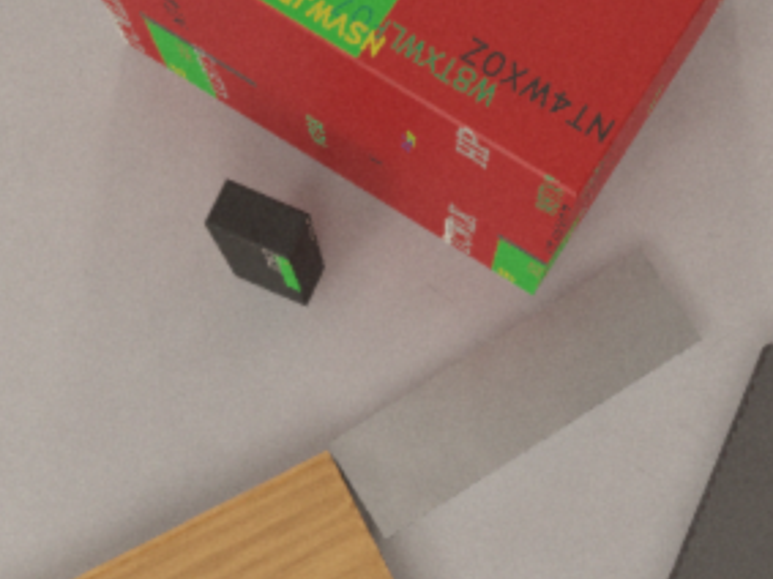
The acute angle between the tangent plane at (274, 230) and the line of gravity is 89 degrees.
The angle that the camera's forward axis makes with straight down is 14 degrees.
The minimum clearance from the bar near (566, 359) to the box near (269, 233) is 4 centimeters.
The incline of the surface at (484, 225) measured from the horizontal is 90 degrees.
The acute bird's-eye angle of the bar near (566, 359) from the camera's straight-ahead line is 63 degrees.
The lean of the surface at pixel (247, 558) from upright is 90 degrees.
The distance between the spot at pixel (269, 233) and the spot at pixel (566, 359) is 10 centimeters.
